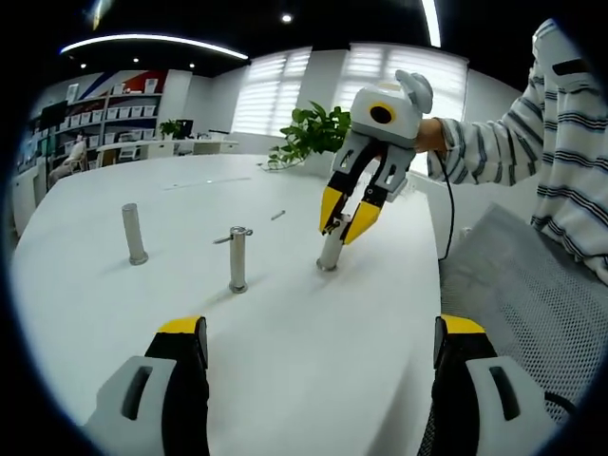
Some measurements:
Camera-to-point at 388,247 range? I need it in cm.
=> 35.6
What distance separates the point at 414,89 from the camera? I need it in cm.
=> 14.7
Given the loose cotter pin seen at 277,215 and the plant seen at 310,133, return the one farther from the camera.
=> plant
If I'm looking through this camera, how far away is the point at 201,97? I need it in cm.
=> 384.4
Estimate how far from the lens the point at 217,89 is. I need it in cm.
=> 371.0
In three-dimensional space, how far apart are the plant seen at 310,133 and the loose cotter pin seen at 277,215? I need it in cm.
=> 60.4
